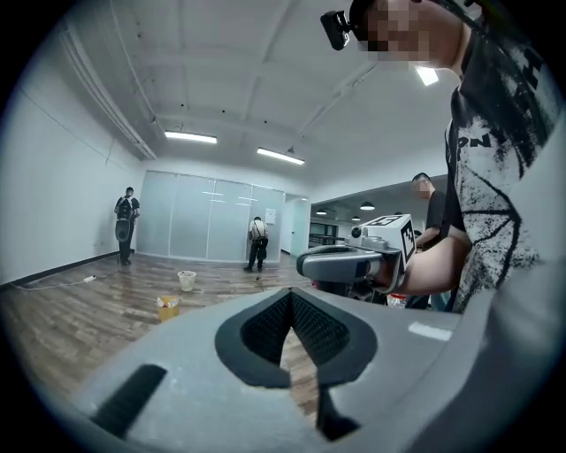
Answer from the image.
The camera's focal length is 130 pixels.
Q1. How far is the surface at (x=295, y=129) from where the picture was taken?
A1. roughly 3.31 m

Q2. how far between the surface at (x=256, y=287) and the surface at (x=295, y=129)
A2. roughly 4.07 m

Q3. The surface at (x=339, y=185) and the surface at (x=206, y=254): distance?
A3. roughly 4.46 m

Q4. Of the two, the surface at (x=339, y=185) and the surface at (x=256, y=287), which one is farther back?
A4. the surface at (x=339, y=185)

